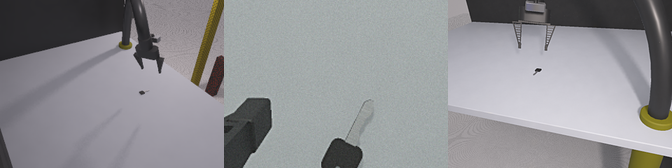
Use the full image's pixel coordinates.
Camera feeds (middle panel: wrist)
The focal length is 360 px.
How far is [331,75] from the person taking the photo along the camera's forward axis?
25.4 cm

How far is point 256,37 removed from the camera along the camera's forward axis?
0.250 metres

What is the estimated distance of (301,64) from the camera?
253 mm

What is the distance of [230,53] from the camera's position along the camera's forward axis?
0.251m

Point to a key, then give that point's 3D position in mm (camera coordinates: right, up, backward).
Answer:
(347, 148), at (8, -44, -256)

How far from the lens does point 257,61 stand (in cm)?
25.2

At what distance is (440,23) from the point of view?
0.831 ft

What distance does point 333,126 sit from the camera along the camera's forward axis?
258 millimetres

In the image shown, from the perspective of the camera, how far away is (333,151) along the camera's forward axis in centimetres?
25.6
